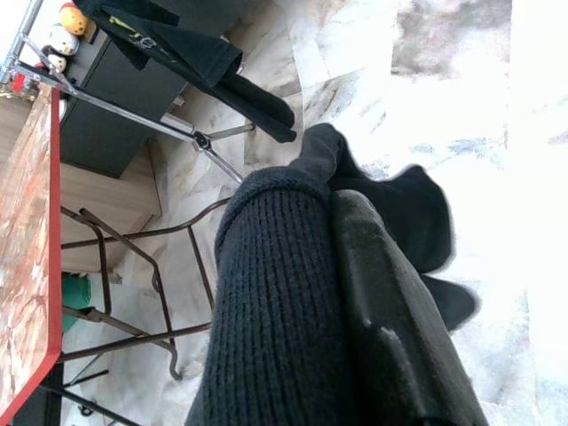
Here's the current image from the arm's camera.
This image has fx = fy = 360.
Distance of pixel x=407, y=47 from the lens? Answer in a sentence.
Pixel x=407, y=47 appears at a camera distance of 100.7 centimeters.
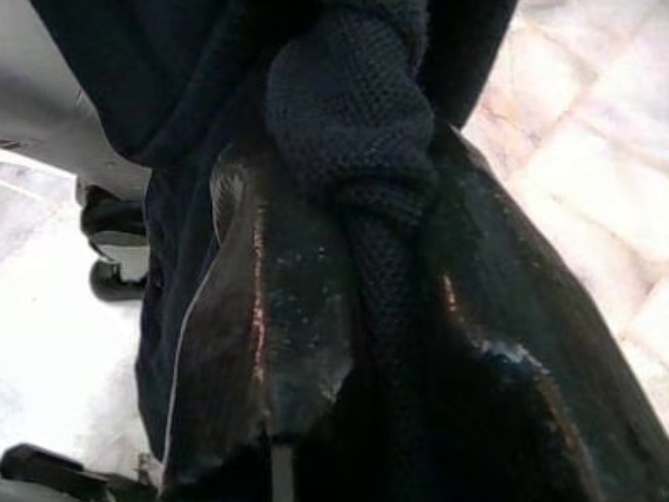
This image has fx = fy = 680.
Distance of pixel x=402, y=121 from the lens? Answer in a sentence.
Pixel x=402, y=121 appears at a camera distance of 6.5 centimeters.
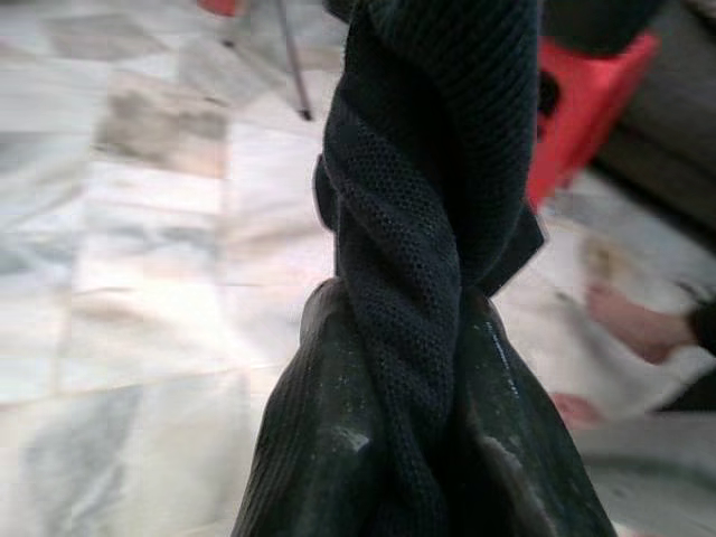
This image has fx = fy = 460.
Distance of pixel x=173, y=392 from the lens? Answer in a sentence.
Pixel x=173, y=392 appears at a camera distance of 76.8 centimeters.
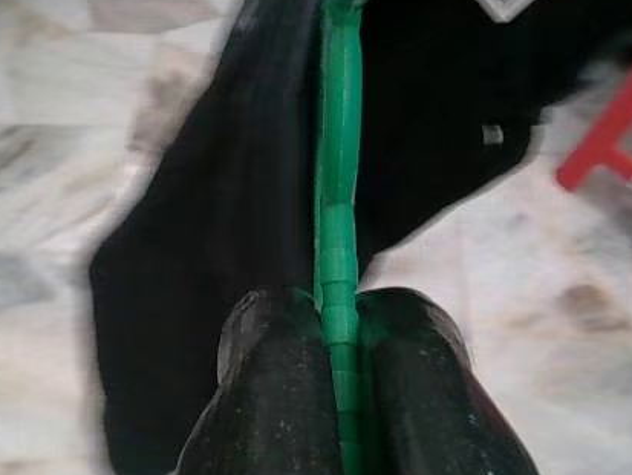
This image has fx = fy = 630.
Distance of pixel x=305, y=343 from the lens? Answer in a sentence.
Pixel x=305, y=343 appears at a camera distance of 7.2 centimeters.
